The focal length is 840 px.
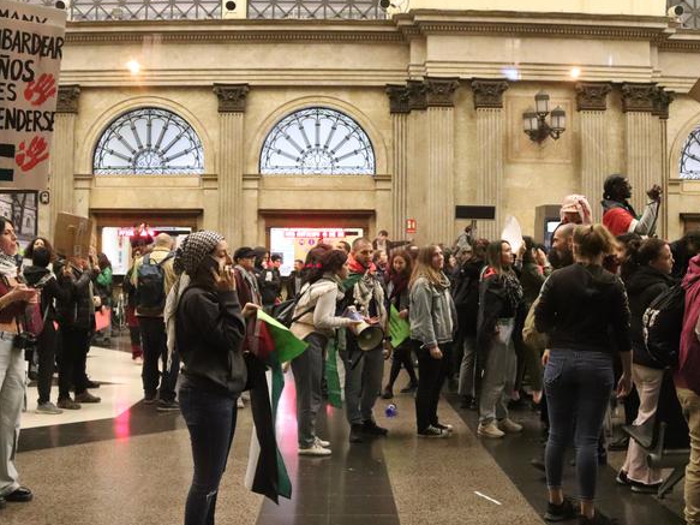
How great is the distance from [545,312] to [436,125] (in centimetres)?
1637

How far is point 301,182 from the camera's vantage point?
2266 centimetres

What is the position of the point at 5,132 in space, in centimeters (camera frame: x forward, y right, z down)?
(512, -211, -79)

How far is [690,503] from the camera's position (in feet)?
17.9

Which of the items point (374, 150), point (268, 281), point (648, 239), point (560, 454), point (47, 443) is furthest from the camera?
point (374, 150)

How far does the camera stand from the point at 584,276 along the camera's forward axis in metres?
5.65

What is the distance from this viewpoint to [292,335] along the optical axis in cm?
533

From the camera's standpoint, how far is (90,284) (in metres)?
10.6

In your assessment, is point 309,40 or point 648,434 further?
point 309,40

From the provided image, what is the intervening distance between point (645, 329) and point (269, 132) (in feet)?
57.8

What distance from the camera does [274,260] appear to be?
20.1m

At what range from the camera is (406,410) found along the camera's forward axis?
35.4 ft

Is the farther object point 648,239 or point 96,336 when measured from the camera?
point 96,336

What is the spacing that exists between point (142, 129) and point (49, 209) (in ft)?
10.9

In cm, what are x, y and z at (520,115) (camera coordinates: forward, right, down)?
(2203, 447, -384)

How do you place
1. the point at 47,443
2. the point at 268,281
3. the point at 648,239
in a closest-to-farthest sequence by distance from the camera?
1. the point at 648,239
2. the point at 47,443
3. the point at 268,281

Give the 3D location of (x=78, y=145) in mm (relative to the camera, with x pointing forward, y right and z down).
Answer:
(22802, -7401, -3178)

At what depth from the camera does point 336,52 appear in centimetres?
2247

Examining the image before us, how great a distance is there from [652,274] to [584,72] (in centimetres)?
1634

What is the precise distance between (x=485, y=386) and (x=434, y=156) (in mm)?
13274

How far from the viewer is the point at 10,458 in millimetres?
6382

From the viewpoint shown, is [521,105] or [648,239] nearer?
[648,239]

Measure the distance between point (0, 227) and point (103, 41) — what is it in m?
17.4
